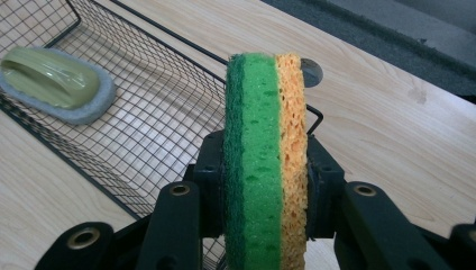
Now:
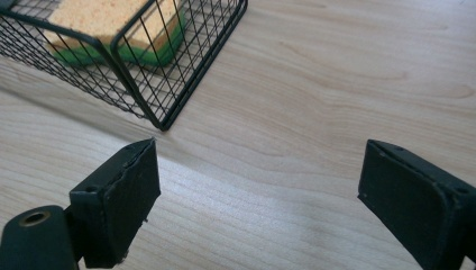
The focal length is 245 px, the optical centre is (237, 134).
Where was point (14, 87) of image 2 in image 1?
[115, 195]
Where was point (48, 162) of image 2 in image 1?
out of view
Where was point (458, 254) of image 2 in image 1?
on the gripper
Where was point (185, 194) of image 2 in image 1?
out of view
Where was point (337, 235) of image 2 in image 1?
out of view
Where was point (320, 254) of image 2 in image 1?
out of view
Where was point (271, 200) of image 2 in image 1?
out of view
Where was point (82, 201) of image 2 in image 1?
on the gripper
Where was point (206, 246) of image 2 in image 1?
out of view
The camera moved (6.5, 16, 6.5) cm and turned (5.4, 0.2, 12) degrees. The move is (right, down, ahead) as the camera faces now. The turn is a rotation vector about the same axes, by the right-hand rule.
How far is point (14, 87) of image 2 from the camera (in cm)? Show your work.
In image 1: (115, 195)
Lens distortion: small
Without the rotation = (115, 195) rotated by (-5.4, -0.2, -12) degrees = (128, 245)
Shift in y = 245 - 87 = 158 px
Pixels from centre = 245 - 134 = 111 px
Depth = (focal length * move down - pixels from centre * move ahead) / shift = (245 * 16 - 111 * 6.5) / 158 = (3920 - 721.5) / 158 = 3198.5 / 158 = 20.2 cm
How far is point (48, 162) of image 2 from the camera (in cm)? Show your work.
In image 1: out of view, so can't triangulate
Depth: about 16.5 cm
